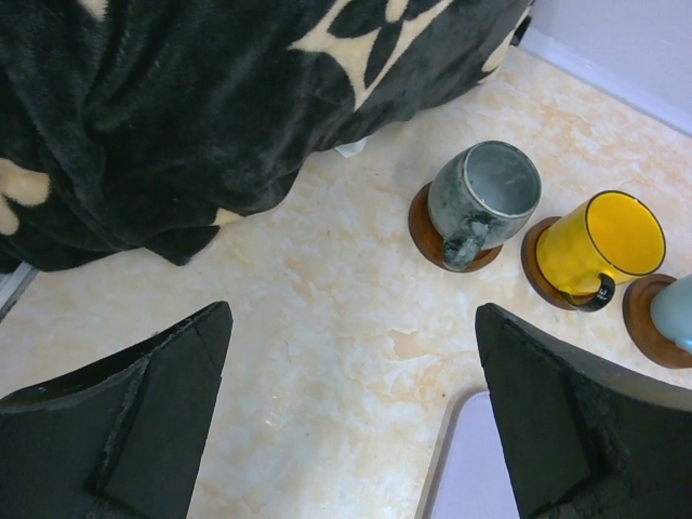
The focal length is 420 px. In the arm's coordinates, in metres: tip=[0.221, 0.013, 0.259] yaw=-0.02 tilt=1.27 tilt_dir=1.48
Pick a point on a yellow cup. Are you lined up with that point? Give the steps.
Yellow cup: pixel (609, 243)
Going straight down, the gripper lands at: (294, 386)
Gap right in the picture ≈ 0.318 m
Gap up in the picture ≈ 0.145 m
Picture right, in the arm's axes = (cos(yaw), sin(yaw)) = (cos(-0.02), sin(-0.02)) = (1.000, -0.020)
Picture up, in the arm's axes = (-sin(yaw), cos(yaw)) = (0.020, 1.000)
Move = gap right × picture right + gap up × picture up = 0.318 × (1.000, -0.020) + 0.145 × (0.020, 1.000) = (0.321, 0.139) m
Goal = tip + move = (0.221, 0.013) + (0.321, 0.139) = (0.542, 0.152) m
Length of the move = √(0.321² + 0.139²) = 0.350 m
Lined up (within 0.02 m)? 0.350 ≥ 0.02, so no
